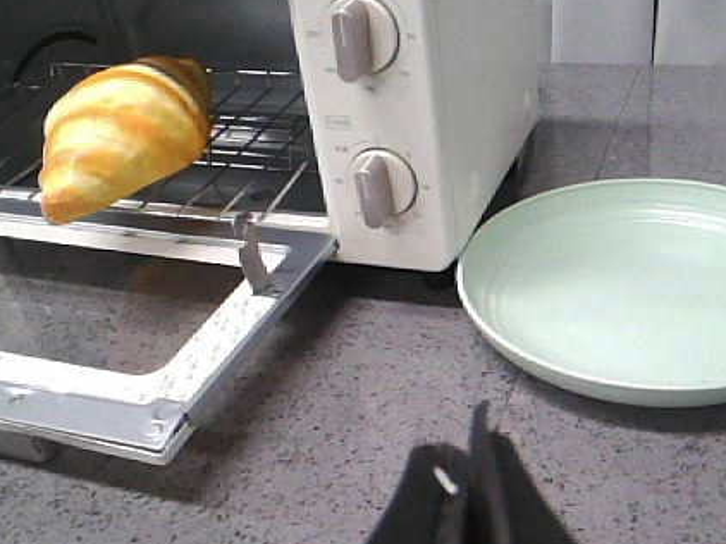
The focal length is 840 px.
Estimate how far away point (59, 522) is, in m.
0.352
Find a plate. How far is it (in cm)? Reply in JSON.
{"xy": [647, 293], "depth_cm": 45.1}
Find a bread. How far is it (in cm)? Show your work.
Pixel: (131, 126)
Edge pixels: (92, 74), (145, 184)
Apparent size = sqrt((145 - 92)**2 + (184 - 74)**2) = 122 px
Real size ~ 6.4 cm
Depth = focal length * real size / apparent size = 840 * 6.4 / 122 = 44.1 cm
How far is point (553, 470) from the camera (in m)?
0.354
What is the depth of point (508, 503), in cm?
9.3
